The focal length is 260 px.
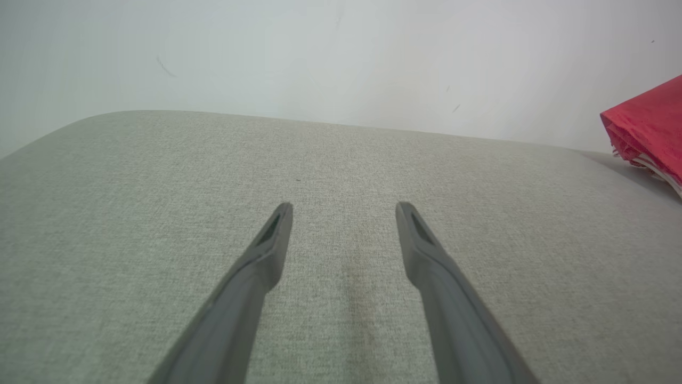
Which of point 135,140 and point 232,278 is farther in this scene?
point 135,140

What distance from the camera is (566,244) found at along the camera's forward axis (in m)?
0.187

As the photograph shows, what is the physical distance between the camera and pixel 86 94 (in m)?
0.445

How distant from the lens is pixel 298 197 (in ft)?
0.642

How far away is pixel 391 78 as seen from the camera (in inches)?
18.82

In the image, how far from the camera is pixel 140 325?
11.6 cm

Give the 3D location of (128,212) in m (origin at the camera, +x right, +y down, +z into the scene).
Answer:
(-0.142, 0.006, 0.167)

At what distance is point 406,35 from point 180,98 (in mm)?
426

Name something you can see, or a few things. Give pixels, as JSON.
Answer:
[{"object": "garment", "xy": [647, 125]}]

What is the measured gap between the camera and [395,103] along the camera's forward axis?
50.3 cm

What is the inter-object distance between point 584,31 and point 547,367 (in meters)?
0.627

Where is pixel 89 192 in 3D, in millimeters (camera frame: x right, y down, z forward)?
(-184, -8, 180)

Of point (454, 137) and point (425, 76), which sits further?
point (425, 76)

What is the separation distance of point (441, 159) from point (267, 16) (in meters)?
0.370

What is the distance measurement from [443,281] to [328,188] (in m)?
0.150

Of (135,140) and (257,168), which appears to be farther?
(135,140)

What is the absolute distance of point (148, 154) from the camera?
0.742ft

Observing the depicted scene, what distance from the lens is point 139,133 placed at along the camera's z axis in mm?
261
